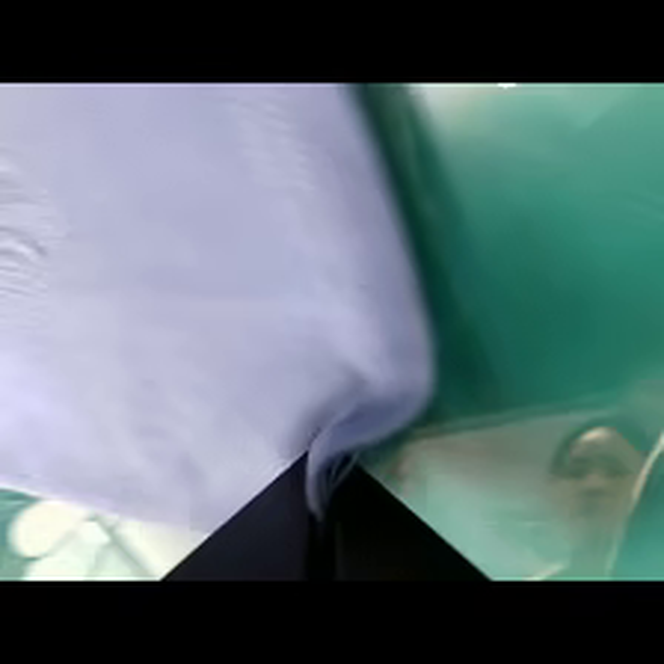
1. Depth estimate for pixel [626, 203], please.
Pixel [626, 203] appears at a camera distance of 12.7cm.
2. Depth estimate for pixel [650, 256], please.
Pixel [650, 256] appears at a camera distance of 13.2cm.
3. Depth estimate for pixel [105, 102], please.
Pixel [105, 102] appears at a camera distance of 15.6cm.
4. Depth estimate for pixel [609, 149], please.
Pixel [609, 149] appears at a camera distance of 12.3cm.
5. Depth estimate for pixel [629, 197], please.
Pixel [629, 197] appears at a camera distance of 12.7cm.
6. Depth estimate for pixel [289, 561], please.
Pixel [289, 561] appears at a camera distance of 10.9cm.
